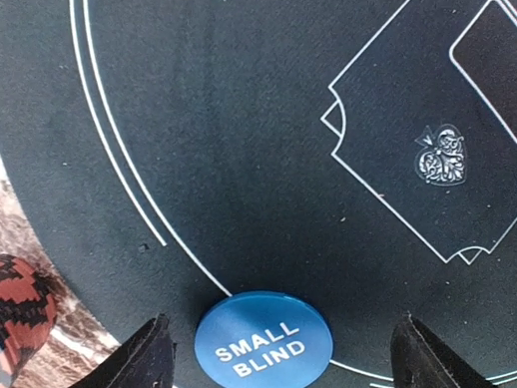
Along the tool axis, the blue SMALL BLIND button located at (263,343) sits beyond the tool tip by 0.8 cm.
